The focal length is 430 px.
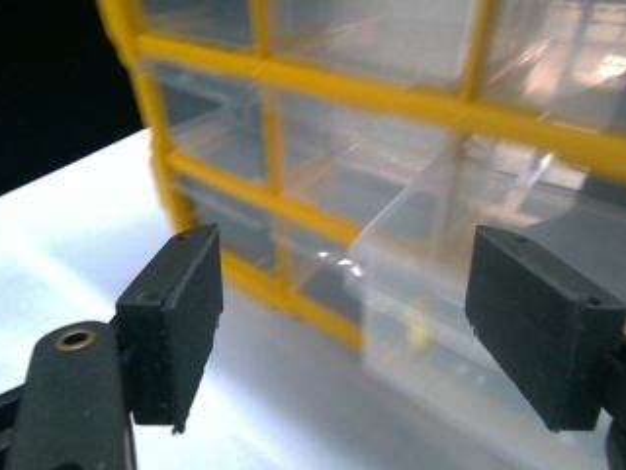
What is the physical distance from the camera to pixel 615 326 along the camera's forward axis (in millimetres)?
70

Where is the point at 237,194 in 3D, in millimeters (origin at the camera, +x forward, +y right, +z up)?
(325, -58, 31)

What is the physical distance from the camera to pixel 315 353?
1.125 ft

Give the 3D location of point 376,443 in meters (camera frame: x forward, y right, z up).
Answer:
(0.287, 0.043, -0.141)

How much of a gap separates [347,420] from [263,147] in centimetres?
19.8

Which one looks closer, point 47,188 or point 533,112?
point 533,112

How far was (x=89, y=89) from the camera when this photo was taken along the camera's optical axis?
1100mm

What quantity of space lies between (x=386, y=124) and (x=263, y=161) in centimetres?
10.4

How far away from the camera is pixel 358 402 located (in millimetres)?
309

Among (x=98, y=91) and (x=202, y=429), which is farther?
(x=98, y=91)

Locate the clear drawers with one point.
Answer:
[439,196]

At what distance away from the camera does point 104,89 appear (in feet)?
3.709

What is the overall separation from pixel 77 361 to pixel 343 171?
209mm

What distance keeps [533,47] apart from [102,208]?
482 millimetres

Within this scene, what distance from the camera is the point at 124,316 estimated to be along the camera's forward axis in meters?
0.070

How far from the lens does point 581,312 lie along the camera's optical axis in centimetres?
7.0

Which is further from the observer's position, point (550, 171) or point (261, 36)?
point (261, 36)

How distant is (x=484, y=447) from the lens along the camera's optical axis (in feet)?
0.924
